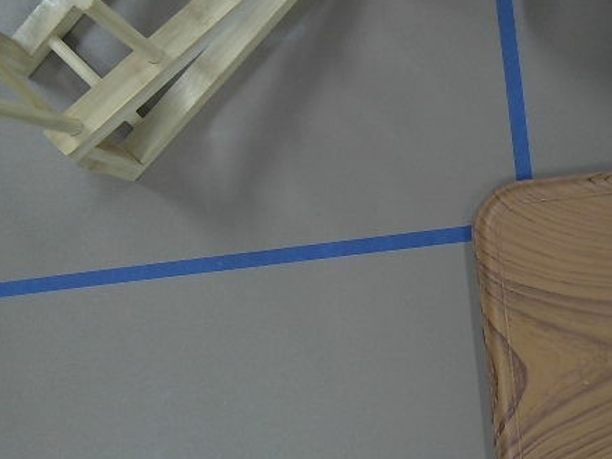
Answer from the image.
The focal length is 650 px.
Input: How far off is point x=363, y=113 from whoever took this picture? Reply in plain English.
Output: Point x=363, y=113 has a depth from the camera of 41.9 cm.
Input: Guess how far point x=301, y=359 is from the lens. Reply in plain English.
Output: Along the camera's viewing axis, point x=301, y=359 is 42.1 cm out.
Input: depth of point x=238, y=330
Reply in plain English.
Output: By my estimate, point x=238, y=330 is 42.7 cm from the camera.
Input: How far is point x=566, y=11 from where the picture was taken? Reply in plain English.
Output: From the viewpoint of this photo, point x=566, y=11 is 40.2 cm away.
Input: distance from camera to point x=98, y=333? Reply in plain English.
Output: Point x=98, y=333 lies at roughly 44.1 cm from the camera.
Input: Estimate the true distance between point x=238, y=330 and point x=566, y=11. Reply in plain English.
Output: The vector from point x=238, y=330 to point x=566, y=11 has a length of 29.1 cm.
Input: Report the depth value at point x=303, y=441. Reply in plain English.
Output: The distance from the camera to point x=303, y=441 comes out to 41.9 cm.
